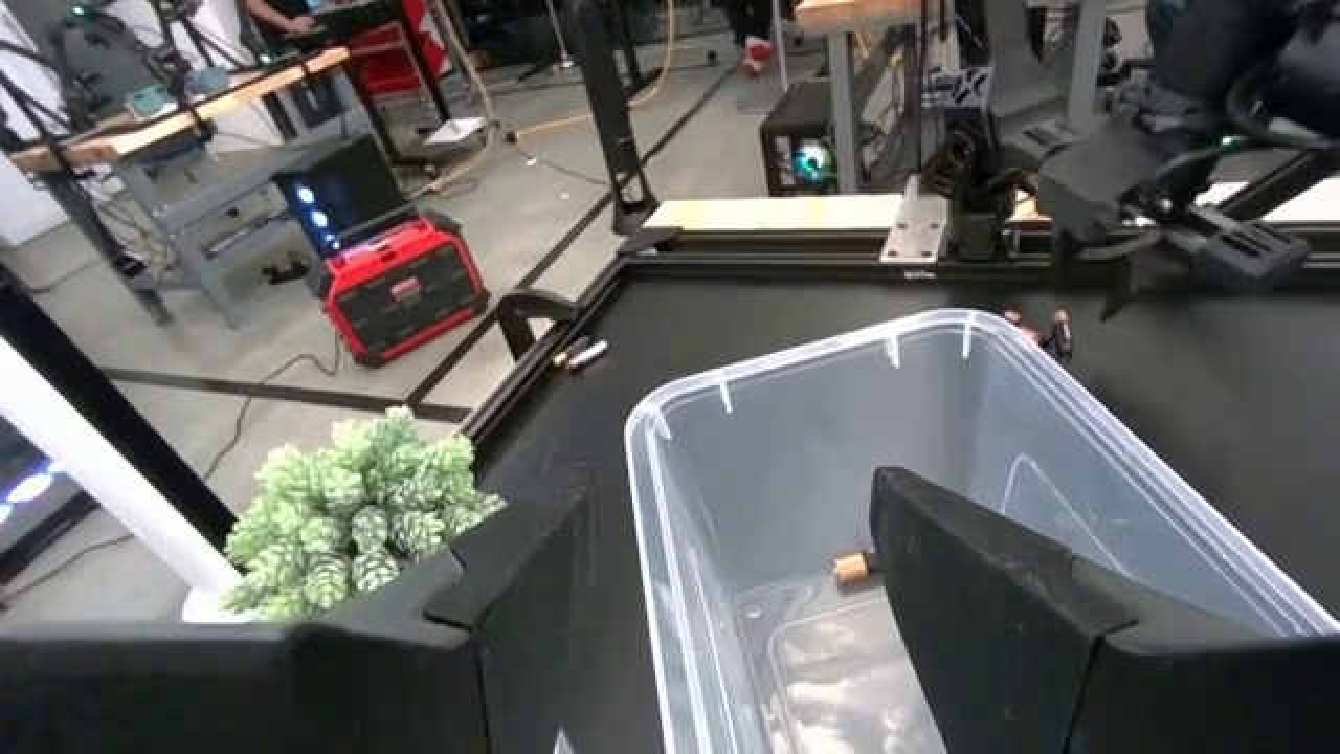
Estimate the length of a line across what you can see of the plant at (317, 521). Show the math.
Physical span: about 13.9 cm
Endpoints: (232, 558), (472, 455)
Span in the image = sqrt((472 - 232)^2 + (558 - 455)^2) = 261 px
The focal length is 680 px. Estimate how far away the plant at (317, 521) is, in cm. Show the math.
Distance = focal length * physical span / span in the image = 680 * 13.9 / 261 = 36.2 cm
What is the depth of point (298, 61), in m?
3.128
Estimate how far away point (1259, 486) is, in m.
0.398
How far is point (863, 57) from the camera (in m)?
2.302
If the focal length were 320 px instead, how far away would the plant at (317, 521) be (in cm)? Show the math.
Distance = focal length * physical span / span in the image = 320 * 13.9 / 261 = 17.0 cm
